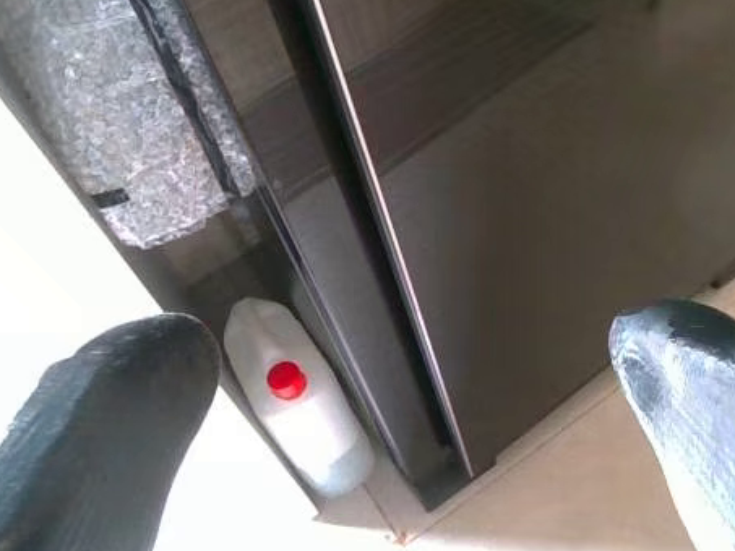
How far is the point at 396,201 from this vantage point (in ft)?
1.485

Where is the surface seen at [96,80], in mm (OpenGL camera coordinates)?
(-174, 126, -423)

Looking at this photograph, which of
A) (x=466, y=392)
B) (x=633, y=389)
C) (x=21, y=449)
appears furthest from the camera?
(x=466, y=392)

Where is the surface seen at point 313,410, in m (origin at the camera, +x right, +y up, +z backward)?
(-0.058, -0.149, -0.717)

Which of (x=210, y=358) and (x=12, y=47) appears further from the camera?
(x=12, y=47)

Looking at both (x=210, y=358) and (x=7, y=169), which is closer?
(x=210, y=358)

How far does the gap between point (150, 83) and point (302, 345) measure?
36.6 centimetres

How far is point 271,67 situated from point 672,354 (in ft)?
1.116

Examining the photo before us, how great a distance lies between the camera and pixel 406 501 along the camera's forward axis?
2.775 feet

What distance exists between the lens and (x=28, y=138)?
0.441 meters

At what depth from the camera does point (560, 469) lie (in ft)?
2.754

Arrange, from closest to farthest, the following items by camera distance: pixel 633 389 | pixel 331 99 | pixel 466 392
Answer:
pixel 633 389 < pixel 331 99 < pixel 466 392

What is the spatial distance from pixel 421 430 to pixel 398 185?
1.122ft

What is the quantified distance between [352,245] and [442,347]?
0.489ft

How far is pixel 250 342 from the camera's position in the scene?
0.702 meters

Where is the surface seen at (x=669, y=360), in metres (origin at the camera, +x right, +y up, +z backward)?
(0.041, -0.011, -0.086)

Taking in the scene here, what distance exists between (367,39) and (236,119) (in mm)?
93

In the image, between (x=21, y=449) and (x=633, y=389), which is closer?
(x=21, y=449)

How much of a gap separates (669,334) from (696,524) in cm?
2.5

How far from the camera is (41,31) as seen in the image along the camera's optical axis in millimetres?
403

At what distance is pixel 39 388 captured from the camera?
7.7 cm

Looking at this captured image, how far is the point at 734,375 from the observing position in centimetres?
7.1

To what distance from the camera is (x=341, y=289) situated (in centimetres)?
51.5
